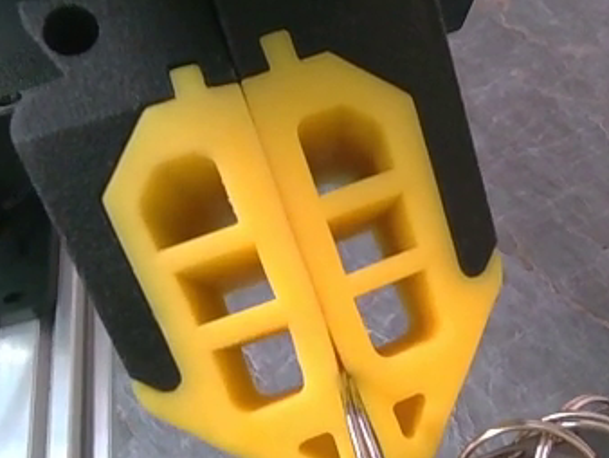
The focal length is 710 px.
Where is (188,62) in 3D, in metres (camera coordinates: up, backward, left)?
(0.020, -0.090, 0.014)

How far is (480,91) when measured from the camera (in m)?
0.434

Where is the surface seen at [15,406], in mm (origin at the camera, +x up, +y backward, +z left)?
(-86, -357, 138)

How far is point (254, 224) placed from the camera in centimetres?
9.1

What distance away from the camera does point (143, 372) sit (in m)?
0.094

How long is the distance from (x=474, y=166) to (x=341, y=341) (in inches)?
1.18

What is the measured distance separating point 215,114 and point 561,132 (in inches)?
13.82

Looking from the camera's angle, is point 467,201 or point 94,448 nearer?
point 467,201

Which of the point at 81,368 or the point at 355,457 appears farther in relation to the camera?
the point at 81,368

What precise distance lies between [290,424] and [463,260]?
0.107 feet

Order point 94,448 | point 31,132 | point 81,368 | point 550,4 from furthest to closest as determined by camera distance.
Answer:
point 550,4, point 81,368, point 94,448, point 31,132

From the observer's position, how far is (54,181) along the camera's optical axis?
0.294 feet

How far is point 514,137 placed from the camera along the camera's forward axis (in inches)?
15.90

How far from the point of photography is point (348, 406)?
95mm

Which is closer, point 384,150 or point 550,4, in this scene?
point 384,150

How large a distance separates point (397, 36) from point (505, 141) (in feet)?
1.085

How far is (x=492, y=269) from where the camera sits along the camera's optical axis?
0.097 m

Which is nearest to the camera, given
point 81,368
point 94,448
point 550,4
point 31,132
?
point 31,132

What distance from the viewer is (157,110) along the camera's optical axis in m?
0.089

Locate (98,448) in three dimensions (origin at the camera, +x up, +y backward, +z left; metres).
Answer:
(-0.100, -0.333, 0.093)

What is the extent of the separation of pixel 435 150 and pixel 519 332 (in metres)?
0.251

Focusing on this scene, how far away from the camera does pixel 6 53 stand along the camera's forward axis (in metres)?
0.104
